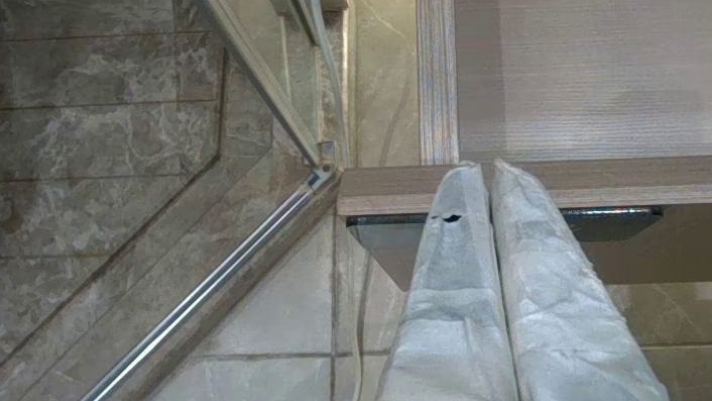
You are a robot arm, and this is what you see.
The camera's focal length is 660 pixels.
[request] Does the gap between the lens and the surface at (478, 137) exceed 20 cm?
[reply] Yes
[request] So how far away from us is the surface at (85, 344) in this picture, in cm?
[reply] It's about 63.0 cm away.
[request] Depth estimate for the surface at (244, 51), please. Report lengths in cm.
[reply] Around 38.8 cm.
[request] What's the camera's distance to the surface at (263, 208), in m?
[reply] 0.633 m or so.
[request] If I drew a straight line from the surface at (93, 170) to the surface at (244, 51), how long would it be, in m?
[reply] ~0.358 m
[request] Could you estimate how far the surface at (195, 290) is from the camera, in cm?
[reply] The surface at (195, 290) sits about 62.2 cm away.
